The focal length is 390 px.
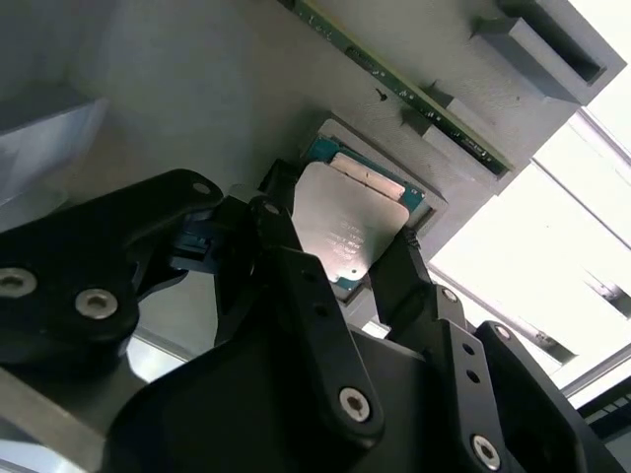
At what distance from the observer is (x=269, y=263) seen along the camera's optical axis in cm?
9.2

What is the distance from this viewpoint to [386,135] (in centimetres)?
14.5

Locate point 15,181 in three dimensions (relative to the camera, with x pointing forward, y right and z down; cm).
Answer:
(11.5, -8.9, -1.5)

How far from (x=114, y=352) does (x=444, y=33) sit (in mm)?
133

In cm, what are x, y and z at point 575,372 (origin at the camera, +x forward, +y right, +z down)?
(21.3, 14.4, 7.7)

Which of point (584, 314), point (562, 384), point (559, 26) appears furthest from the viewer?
point (562, 384)

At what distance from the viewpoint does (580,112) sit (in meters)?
0.15

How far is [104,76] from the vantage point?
0.444 feet

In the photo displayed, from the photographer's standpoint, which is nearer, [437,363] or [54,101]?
[437,363]

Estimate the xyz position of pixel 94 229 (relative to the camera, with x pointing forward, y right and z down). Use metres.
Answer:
(0.078, -0.044, -0.001)

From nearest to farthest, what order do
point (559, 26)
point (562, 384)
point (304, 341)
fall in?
point (304, 341), point (559, 26), point (562, 384)

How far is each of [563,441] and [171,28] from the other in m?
0.16

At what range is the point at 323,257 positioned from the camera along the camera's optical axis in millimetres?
153

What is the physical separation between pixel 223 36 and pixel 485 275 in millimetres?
150

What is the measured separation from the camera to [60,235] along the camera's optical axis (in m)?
0.07

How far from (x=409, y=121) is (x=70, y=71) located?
0.396 ft

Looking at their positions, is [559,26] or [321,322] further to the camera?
[559,26]

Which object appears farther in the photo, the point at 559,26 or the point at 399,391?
the point at 559,26

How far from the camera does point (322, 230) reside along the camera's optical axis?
0.15 metres

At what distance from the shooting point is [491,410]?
0.08 m

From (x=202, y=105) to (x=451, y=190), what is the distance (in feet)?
0.33

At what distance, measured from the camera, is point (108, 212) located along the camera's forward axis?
0.08m

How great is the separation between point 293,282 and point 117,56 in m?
0.11
